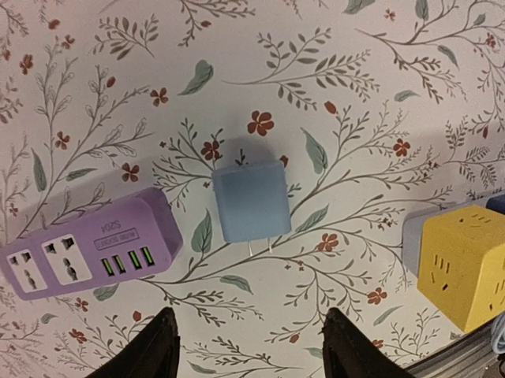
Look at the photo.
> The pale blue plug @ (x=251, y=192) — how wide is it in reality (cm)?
4.0
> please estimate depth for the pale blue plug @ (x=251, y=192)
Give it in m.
0.149
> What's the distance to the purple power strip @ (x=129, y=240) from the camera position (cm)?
14.7
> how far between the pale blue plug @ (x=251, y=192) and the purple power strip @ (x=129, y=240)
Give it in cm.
7.8
